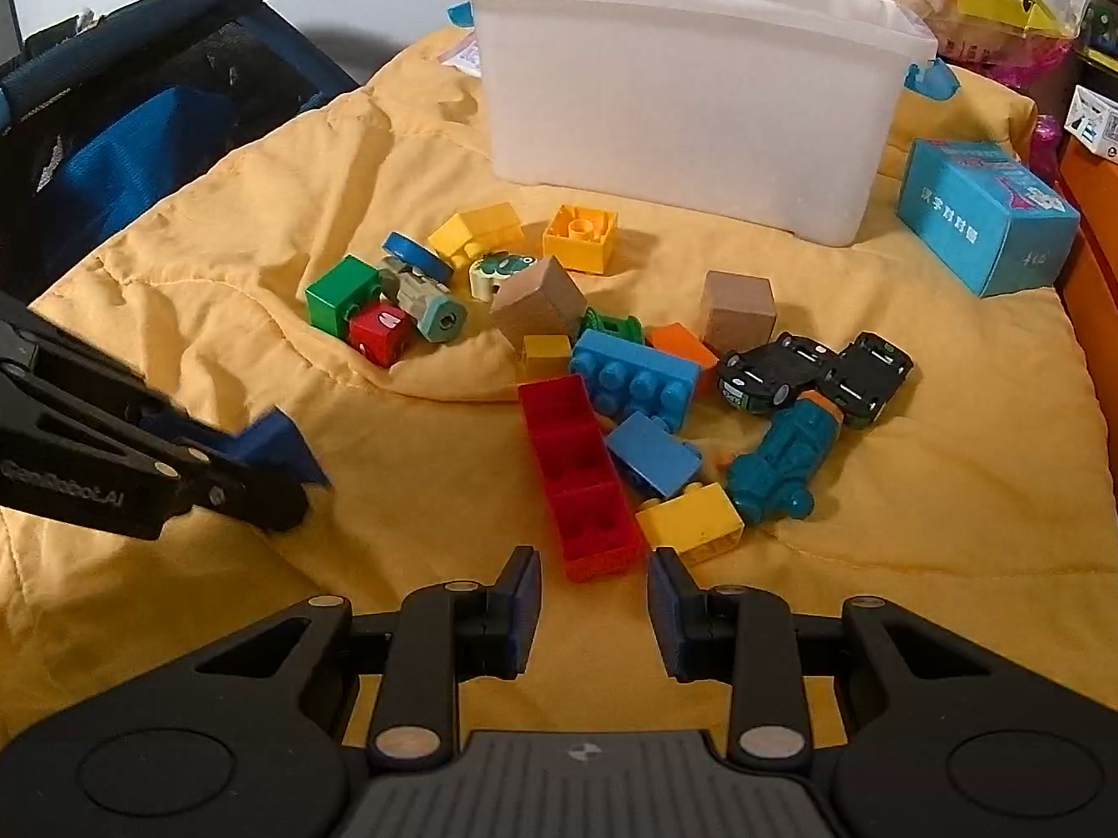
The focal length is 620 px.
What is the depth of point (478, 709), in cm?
16.6
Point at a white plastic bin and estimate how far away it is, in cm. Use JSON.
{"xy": [719, 88], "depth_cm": 29.7}
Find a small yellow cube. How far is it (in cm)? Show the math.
Position in the image: (581, 239)
Edges: (544, 234), (616, 244)
Apparent span = sqrt((616 - 544)**2 + (244 - 234)**2) = 73 px
Real span ~ 3.7 cm
Distance = focal length * real span / apparent span = 620 * 3.7 / 73 = 31.4 cm
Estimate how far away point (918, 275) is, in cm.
32.6
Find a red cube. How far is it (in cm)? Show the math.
Position in the image: (382, 328)
Edges: (362, 353), (399, 307)
Apparent span = sqrt((399 - 362)**2 + (353 - 307)**2) = 59 px
Real span ~ 2.7 cm
Distance = focal length * real span / apparent span = 620 * 2.7 / 59 = 28.4 cm
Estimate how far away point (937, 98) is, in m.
0.28
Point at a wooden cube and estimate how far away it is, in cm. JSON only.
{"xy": [737, 313], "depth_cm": 26.0}
